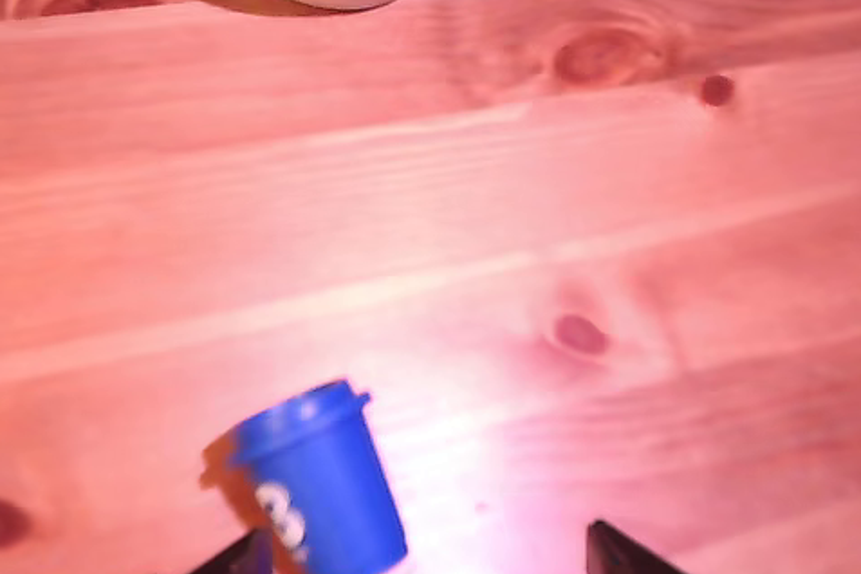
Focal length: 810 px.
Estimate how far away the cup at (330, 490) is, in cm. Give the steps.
Physical span ≈ 2.6 cm
Endpoints: (272, 518), (382, 467)
Apparent span = √((382 - 272)² + (518 - 467)²) = 121 px
Depth = focal length · physical span / apparent span = 810 · 2.6 / 121 = 17.4 cm
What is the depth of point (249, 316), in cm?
21.3
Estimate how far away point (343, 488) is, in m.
0.175
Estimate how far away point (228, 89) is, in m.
0.231
